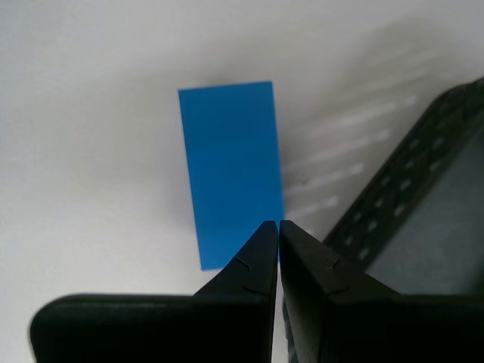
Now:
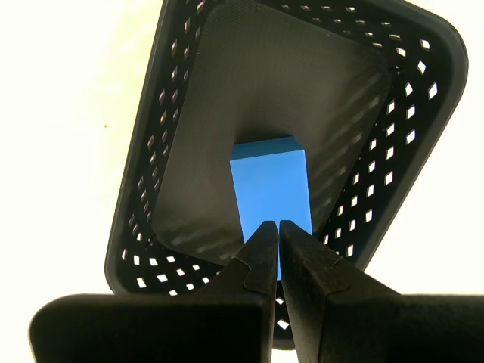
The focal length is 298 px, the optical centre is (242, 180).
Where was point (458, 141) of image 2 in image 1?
out of view
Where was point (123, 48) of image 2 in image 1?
[350, 121]
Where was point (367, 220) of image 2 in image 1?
moved
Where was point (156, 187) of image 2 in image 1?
hidden
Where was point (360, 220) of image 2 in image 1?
moved
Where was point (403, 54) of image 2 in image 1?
out of view
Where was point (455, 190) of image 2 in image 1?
out of view
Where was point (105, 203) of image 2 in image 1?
hidden
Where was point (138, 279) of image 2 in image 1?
out of view
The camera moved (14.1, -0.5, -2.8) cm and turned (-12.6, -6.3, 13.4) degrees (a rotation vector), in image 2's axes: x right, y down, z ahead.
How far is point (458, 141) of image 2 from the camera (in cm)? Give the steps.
Match in image 1: out of view, so can't triangulate
Estimated depth ~ 19.9 cm
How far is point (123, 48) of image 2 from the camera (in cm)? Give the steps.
Match in image 1: (350, 121)
Lens distortion: small
Without the rotation = (350, 121) rotated by (12.6, 6.3, -13.4) degrees = (372, 13)
Parallax in x = 372 - 123 = 249 px
Pixels from centre = 372 - 242 = 130 px
Depth = (focal length * move right - pixels from centre * move ahead) / parallax = (298 * 14.1 - 130 * (-2.8)) / 249 = (4201.8 - (-364)) / 249 = 4565.8 / 249 = 18.3 cm
